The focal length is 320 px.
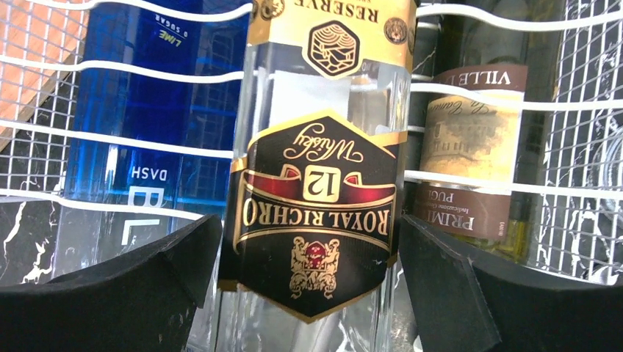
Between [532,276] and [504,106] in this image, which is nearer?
[532,276]

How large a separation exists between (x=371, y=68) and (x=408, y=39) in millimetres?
21

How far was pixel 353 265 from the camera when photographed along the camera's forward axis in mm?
109

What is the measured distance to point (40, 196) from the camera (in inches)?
7.73

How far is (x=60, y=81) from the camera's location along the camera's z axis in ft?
1.038

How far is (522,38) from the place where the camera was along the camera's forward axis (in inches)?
7.25

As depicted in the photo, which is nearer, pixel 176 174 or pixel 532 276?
pixel 532 276

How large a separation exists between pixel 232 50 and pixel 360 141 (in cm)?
21.4

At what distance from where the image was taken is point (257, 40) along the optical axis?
0.389ft

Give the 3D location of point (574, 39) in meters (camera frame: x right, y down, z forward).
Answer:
(0.210, -0.112, 0.251)

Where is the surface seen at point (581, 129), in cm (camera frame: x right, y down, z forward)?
(21.1, -3.9, 24.7)

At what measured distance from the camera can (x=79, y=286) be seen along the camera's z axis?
0.065 metres

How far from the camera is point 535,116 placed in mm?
184

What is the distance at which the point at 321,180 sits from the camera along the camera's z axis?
0.358 ft

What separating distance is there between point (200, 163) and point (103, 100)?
85 mm

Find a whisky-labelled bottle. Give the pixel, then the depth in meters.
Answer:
[316,147], 0.110 meters

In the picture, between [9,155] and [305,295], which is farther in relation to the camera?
[9,155]

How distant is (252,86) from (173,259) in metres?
0.065
